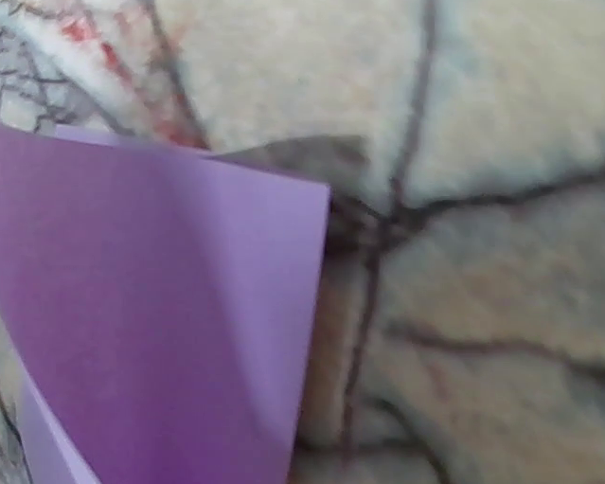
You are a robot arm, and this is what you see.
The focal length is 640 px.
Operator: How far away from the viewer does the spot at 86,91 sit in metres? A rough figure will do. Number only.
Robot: 0.14
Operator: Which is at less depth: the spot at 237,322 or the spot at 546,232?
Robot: spot at 546,232
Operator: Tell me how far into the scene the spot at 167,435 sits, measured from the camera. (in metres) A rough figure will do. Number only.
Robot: 0.12
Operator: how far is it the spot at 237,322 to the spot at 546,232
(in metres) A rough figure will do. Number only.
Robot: 0.05
